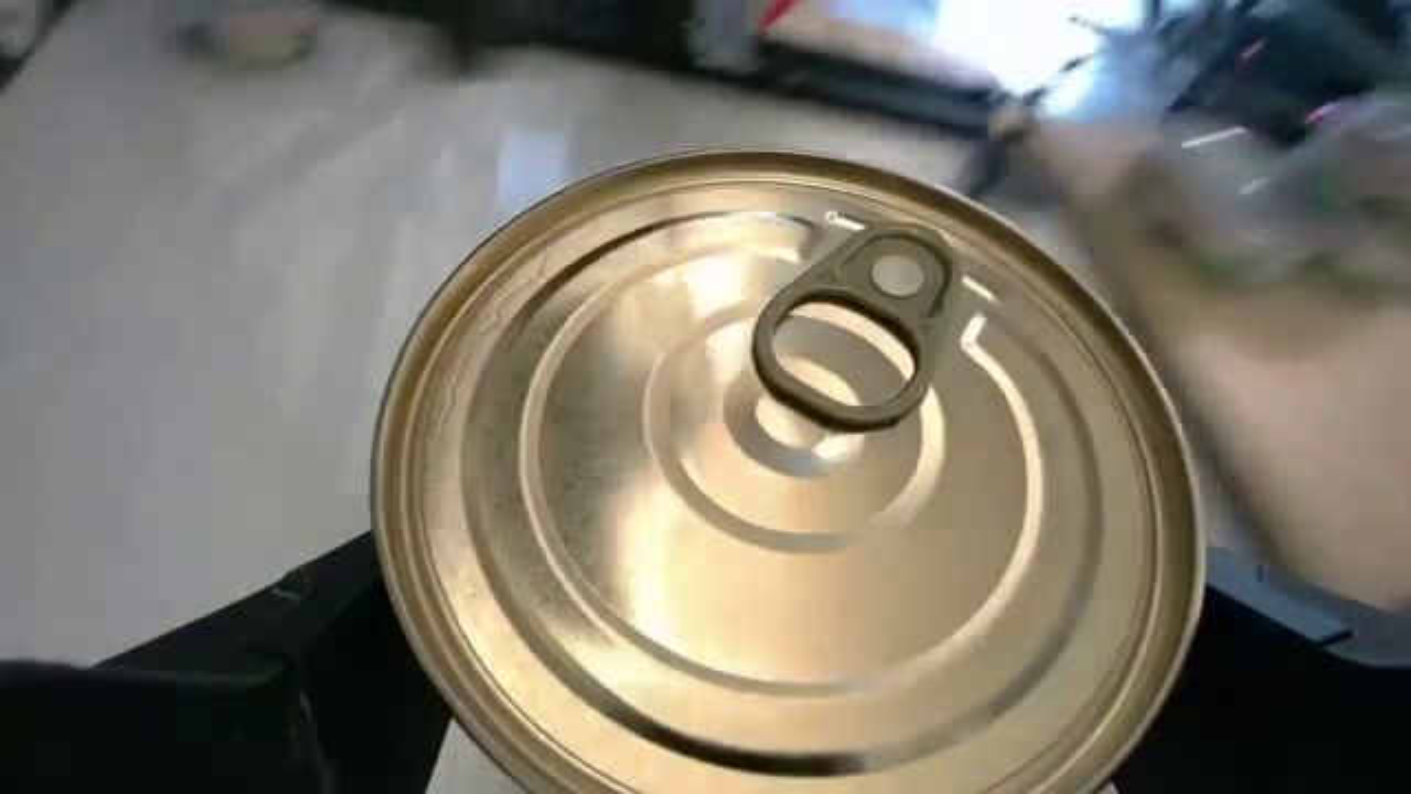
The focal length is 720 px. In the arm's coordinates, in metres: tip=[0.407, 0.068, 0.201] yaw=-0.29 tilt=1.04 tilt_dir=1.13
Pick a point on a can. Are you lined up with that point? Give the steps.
Can: pixel (790, 548)
Where the gripper would land if it went straight down: (773, 518)
Error right in the image ≈ -0.010 m (measured in the arm's xy plane; from this camera angle, the point appears right of the landing spot)
Error up in the image ≈ -0.021 m
Image right, in the arm's axes = (cos(yaw), sin(yaw)) = (cos(-0.29), sin(-0.29)) = (0.958, -0.286)
Image up, in the arm's axes = (-sin(yaw), cos(yaw)) = (0.286, 0.958)
Move = error right · image right + error up · image up = -0.010 · (0.958, -0.286) + (-0.021) · (0.286, 0.958) = (-0.016, -0.017) m
Target = tip + move = (0.407, 0.068) + (-0.016, -0.017) = (0.391, 0.051) m
Length of the move = √((-0.016)² + (-0.017)²) = 0.023 m
Lined up (within 0.02 m)? 0.023 ≥ 0.02, so no
